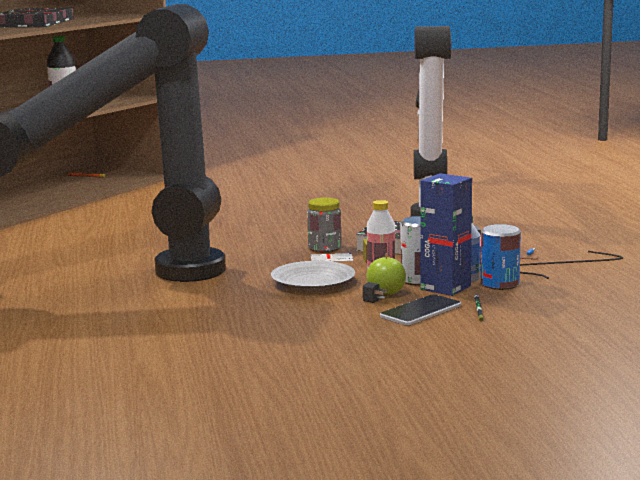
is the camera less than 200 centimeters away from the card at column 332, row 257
No

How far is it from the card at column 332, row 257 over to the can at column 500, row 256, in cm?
40

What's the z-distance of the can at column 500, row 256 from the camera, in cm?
219

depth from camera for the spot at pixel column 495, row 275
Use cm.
220

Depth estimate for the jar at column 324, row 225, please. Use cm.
246

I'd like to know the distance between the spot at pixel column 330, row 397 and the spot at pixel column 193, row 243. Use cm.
67

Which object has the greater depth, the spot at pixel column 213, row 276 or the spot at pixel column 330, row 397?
spot at pixel column 213, row 276

